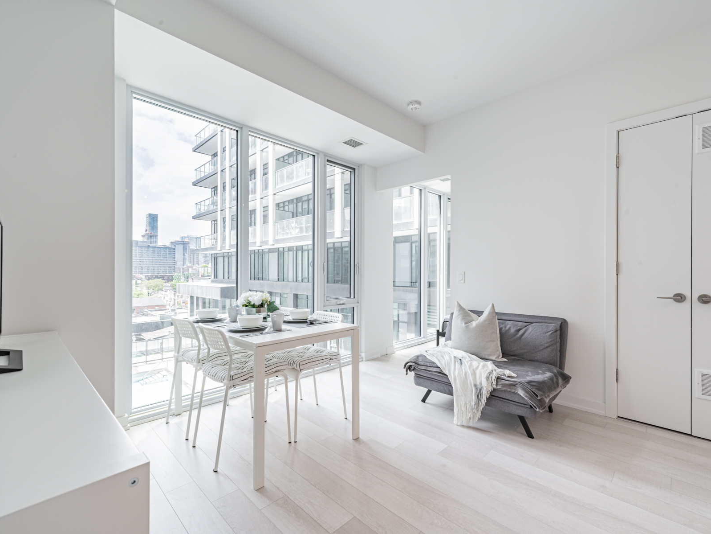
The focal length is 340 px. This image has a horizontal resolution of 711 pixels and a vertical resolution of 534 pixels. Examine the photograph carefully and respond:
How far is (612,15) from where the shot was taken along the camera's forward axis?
2267mm

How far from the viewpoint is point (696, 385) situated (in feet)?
7.58

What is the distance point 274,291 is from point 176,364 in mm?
1206

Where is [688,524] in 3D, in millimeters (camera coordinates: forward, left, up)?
(1520, -1498, -1158)

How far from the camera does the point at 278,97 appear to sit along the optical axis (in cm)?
268

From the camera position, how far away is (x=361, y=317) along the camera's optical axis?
13.9 feet

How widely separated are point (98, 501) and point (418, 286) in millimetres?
4721

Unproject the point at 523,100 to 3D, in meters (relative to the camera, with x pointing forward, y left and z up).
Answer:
(3.17, -1.58, 1.56)

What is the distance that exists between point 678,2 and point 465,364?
273 cm

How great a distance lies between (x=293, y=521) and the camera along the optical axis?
1.55m

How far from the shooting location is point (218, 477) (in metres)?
1.86

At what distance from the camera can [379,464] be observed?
2.00 metres

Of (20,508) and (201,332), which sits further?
(201,332)

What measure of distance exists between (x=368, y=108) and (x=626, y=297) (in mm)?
2719

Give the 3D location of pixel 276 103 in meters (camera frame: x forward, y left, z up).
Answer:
(2.77, 0.64, 1.33)

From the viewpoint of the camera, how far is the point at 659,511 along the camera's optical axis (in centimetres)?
160

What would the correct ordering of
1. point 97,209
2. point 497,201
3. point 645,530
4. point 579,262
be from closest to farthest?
point 645,530, point 97,209, point 579,262, point 497,201

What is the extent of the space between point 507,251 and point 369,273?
64.9 inches

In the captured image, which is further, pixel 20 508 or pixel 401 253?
pixel 401 253

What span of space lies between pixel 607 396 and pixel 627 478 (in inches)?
38.0

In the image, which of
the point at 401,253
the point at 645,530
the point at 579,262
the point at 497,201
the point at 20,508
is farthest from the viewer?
the point at 401,253

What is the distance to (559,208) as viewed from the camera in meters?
2.95
